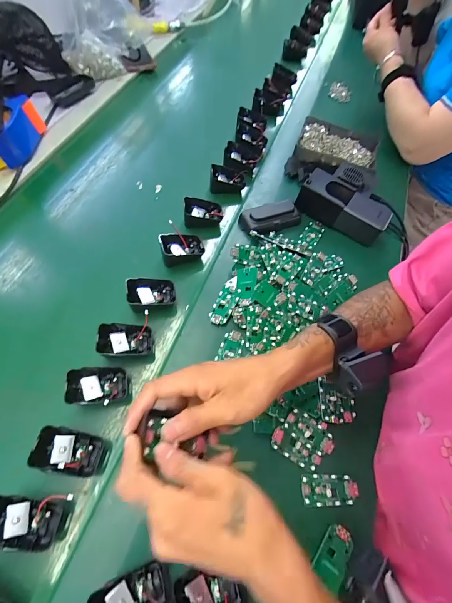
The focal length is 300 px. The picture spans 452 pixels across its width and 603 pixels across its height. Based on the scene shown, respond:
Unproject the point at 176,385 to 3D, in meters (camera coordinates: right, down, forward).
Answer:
(-0.043, 0.073, 0.264)

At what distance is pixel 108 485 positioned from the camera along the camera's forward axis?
35.0cm

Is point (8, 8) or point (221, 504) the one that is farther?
point (8, 8)

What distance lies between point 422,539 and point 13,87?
1077mm

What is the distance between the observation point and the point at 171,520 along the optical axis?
20.1cm

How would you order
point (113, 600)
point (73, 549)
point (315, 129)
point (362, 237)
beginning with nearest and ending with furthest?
point (113, 600), point (73, 549), point (362, 237), point (315, 129)

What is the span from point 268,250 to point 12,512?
0.443 m

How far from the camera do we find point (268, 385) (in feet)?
0.891

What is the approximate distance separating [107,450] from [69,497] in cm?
6.0

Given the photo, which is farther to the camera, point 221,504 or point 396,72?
point 396,72

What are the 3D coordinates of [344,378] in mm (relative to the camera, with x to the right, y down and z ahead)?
(118, 77, 302)

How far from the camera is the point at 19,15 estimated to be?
0.672 m

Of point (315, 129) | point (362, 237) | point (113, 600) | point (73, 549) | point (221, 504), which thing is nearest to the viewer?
point (221, 504)

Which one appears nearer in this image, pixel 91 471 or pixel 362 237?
pixel 91 471

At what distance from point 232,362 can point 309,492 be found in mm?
198

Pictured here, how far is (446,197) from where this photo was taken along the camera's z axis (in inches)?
28.85

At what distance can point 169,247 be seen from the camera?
1.571 feet

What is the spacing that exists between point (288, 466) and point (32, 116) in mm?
756

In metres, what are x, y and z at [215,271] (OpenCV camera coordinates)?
(-0.018, -0.049, 0.495)

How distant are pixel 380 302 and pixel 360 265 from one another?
0.720ft

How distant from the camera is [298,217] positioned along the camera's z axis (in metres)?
0.541

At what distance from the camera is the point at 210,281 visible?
1.575 feet

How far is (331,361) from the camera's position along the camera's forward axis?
32.6 centimetres
